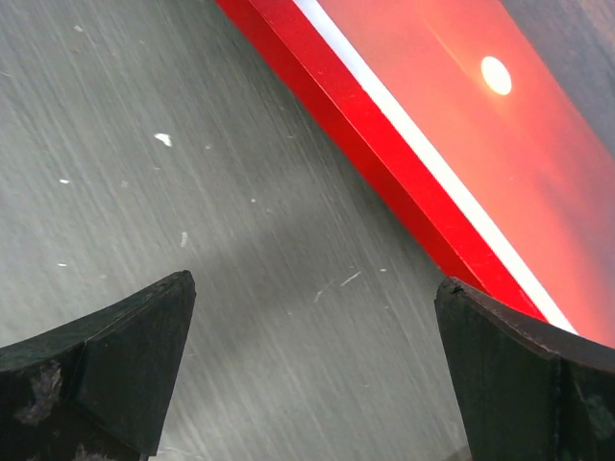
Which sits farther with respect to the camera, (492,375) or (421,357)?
(421,357)

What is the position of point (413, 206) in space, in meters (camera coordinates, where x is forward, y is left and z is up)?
(0.204, -0.053, 0.012)

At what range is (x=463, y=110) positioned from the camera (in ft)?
0.794

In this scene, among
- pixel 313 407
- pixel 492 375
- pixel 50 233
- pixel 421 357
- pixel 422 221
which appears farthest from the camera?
pixel 421 357

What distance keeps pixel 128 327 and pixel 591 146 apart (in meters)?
0.323

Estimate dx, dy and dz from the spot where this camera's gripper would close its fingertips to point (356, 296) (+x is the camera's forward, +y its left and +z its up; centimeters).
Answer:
(13.9, -3.3, -2.6)

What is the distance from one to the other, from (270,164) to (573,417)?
23.7cm

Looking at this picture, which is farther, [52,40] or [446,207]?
[52,40]

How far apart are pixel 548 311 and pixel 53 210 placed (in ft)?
0.962

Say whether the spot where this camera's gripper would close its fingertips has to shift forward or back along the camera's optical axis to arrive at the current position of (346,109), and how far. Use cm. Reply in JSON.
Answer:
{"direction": "forward", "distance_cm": 4.7}

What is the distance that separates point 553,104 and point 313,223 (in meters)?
0.188

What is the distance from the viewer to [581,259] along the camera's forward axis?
0.850 ft

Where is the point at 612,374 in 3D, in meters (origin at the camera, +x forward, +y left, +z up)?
(0.059, -0.045, -0.021)

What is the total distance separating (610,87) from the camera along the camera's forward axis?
1.026ft

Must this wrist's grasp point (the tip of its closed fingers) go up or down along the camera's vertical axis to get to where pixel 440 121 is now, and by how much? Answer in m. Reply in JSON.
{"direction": "up", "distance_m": 0.081}

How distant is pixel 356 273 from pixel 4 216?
21.7cm

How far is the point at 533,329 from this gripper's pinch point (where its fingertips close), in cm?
7.6

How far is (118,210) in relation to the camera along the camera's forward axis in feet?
0.842

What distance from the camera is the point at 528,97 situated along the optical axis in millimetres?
274

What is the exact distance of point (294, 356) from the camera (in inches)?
10.84

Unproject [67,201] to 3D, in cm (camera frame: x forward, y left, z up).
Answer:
(25.0, 14.2, 1.7)

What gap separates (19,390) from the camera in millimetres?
67

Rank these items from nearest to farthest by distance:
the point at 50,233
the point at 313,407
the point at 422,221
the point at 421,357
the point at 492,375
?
the point at 492,375 < the point at 422,221 < the point at 50,233 < the point at 313,407 < the point at 421,357

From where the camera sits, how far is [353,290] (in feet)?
0.945

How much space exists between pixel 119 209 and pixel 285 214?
103mm

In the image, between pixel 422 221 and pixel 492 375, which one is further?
pixel 422 221

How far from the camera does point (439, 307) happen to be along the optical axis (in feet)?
0.471
